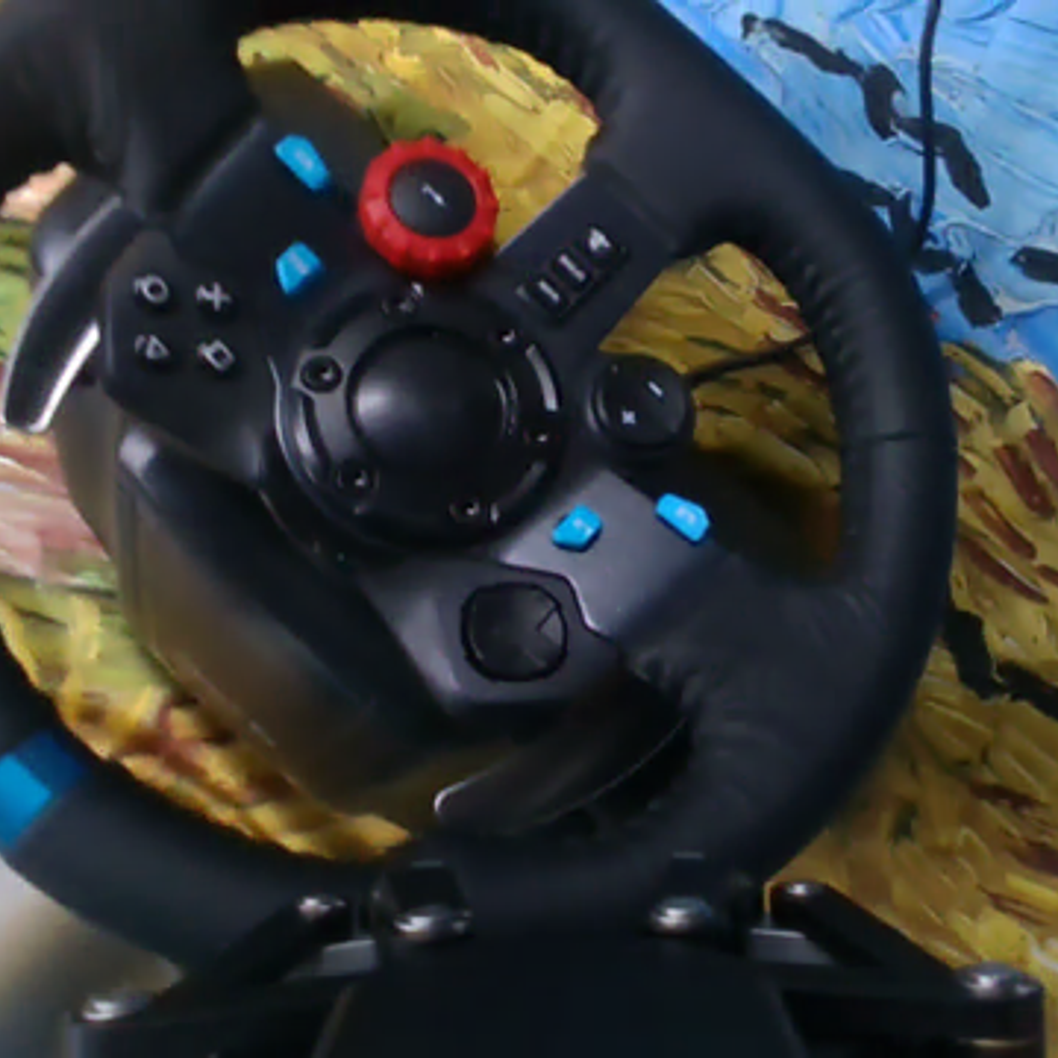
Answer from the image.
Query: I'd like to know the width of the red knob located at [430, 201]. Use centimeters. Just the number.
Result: 3.4
